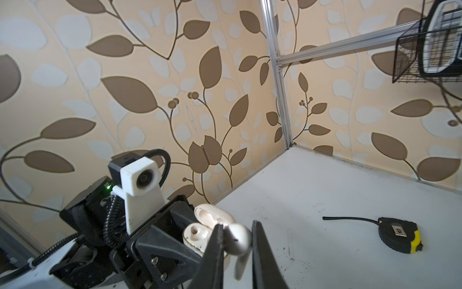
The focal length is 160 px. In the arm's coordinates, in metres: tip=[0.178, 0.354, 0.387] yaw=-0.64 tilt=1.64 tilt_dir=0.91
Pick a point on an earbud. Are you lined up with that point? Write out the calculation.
Earbud: pixel (239, 240)
Where the gripper would land if lowered vertically: (235, 233)
Offset right in the picture: about 0.001 m
Offset up in the picture: about -0.003 m
Picture right, in the arm's axes = (cos(yaw), sin(yaw)) = (cos(-0.64), sin(-0.64)) = (0.802, -0.597)
Picture up, in the arm's axes = (-sin(yaw), cos(yaw)) = (0.597, 0.802)
Move = offset right * picture right + offset up * picture up = 0.001 * (0.802, -0.597) + (-0.003) * (0.597, 0.802) = (-0.001, -0.003) m
New position = tip + move = (0.178, 0.354) + (-0.001, -0.003) = (0.177, 0.351) m
Distance to move = sqrt((-0.001)^2 + (-0.003)^2) = 0.003 m
Lined up (within 0.02 m)? 0.003 < 0.02, so yes
